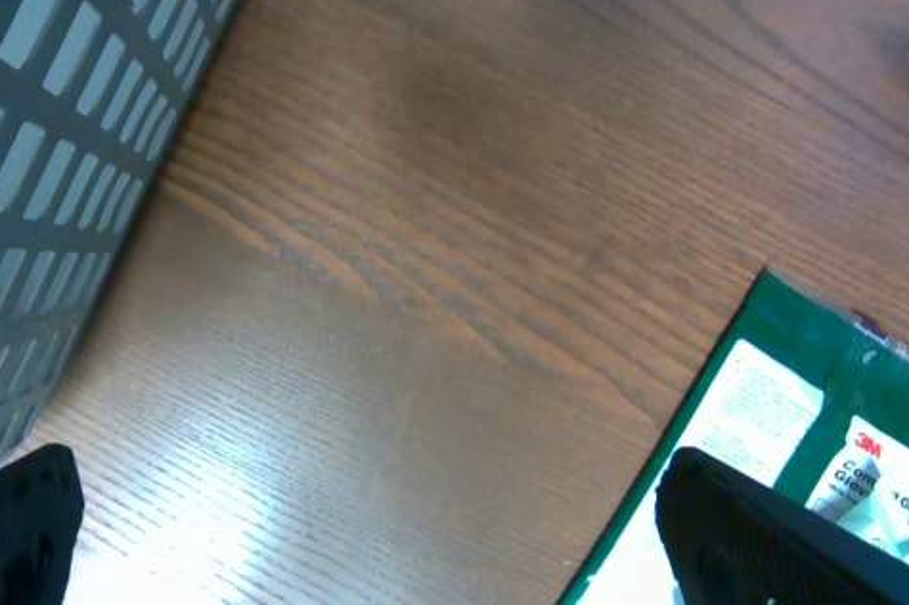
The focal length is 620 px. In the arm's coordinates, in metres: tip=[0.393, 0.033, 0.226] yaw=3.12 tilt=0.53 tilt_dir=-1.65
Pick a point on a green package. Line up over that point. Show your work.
Green package: at (816, 406)
Where the gripper would land: (346, 359)
Gap right in the picture ≈ 0.247 m
Gap up in the picture ≈ -0.023 m
Picture right, in the arm's axes = (cos(yaw), sin(yaw)) = (cos(3.12), sin(3.12)) = (-1.000, 0.022)
Picture up, in the arm's axes = (-sin(yaw), cos(yaw)) = (-0.022, -1.000)
Move = gap right · picture right + gap up · picture up = 0.247 · (-1.000, 0.022) + (-0.023) · (-0.022, -1.000) = (-0.246, 0.028) m
Target = tip + move = (0.393, 0.033) + (-0.246, 0.028) = (0.147, 0.061) m
Distance to move = √((-0.246)² + 0.028²) = 0.248 m
Lined up already (within 0.02 m)? 0.248 ≥ 0.02, so no
